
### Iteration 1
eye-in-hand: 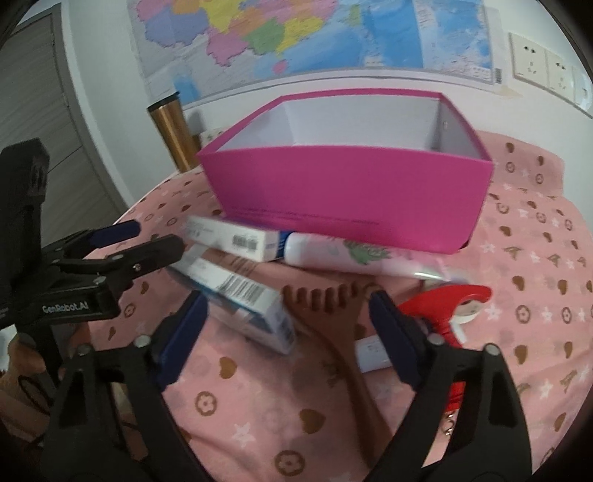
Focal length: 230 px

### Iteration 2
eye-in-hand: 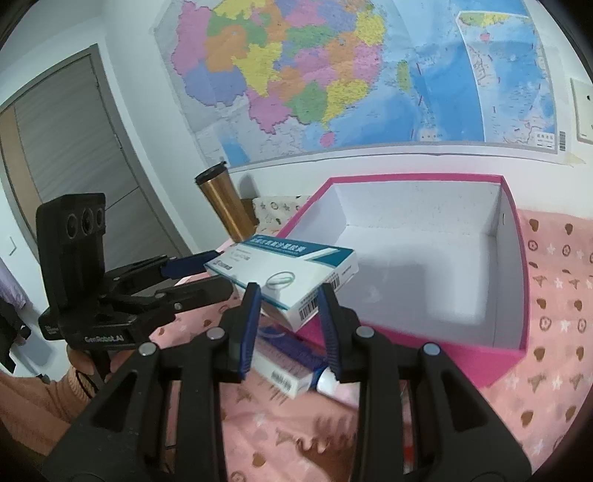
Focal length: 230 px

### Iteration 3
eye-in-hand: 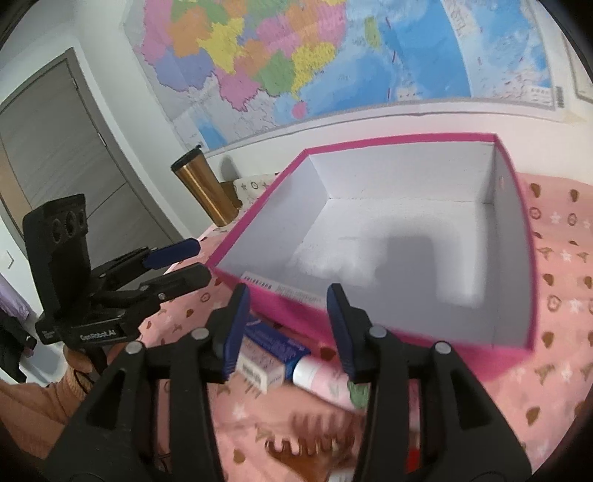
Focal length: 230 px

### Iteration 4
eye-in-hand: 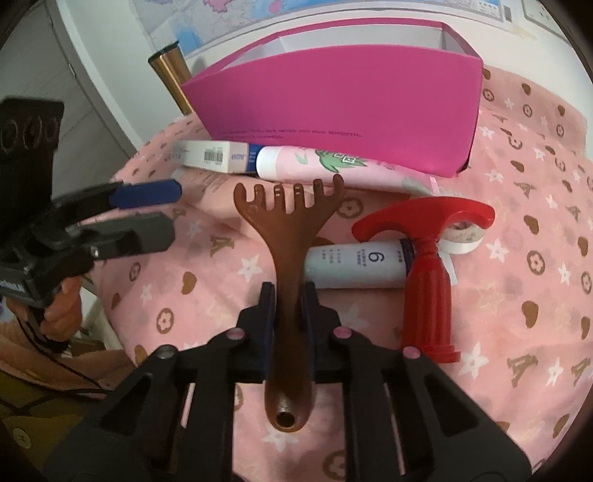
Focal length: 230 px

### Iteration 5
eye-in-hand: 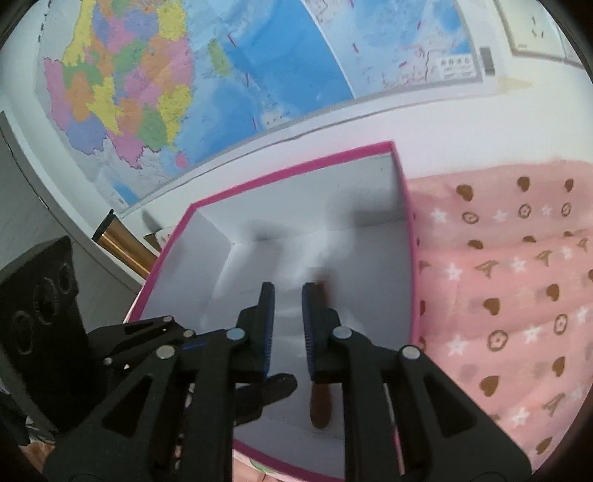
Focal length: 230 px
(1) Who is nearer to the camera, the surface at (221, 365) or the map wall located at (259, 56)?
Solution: I'd say the surface at (221, 365).
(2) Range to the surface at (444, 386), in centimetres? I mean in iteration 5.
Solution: Roughly 4.6 cm.
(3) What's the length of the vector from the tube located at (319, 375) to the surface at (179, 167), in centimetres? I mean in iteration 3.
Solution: It's about 46.6 cm.
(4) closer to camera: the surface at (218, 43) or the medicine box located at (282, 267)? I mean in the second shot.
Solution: That would be the medicine box located at (282, 267).
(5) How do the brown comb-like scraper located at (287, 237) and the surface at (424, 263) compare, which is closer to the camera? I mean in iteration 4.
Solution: The surface at (424, 263).
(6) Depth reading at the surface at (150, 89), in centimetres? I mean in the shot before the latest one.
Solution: That's 71.2 cm.
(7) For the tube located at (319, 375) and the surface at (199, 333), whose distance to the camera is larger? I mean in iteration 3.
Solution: The tube located at (319, 375), it's more distant.
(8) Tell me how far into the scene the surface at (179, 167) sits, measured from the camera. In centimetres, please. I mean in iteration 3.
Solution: About 44.7 cm.
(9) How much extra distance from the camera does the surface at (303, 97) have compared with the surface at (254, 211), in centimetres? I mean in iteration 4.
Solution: Approximately 2.4 cm.
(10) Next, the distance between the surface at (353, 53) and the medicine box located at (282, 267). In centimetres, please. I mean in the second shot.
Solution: Approximately 32.7 cm.
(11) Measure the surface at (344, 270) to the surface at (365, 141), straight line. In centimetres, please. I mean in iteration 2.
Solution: Best guess: 29.0 cm.
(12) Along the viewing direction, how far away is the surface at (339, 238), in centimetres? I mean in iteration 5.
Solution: It's roughly 27.7 cm from the lens.
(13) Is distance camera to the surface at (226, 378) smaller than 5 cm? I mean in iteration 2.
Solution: No
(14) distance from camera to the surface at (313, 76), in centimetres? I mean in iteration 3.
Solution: About 28.8 cm.
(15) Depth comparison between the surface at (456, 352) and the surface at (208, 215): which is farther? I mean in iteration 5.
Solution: I think the surface at (208, 215).
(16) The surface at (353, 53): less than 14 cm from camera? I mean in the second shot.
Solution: No
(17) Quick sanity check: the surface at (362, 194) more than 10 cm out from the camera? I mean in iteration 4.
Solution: Yes
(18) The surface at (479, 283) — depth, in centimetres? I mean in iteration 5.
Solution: Maybe 15.5 cm.
